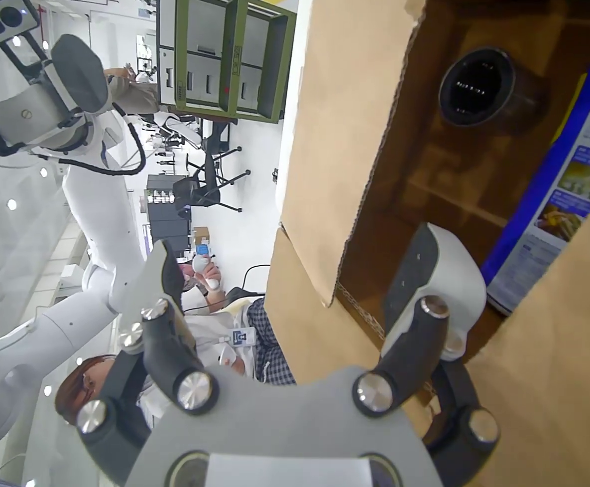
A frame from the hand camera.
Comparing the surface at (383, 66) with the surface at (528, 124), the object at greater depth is the surface at (528, 124).
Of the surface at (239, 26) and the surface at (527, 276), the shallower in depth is the surface at (527, 276).
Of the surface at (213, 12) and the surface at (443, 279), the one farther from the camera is the surface at (213, 12).
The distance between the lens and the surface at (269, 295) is 0.285 m.
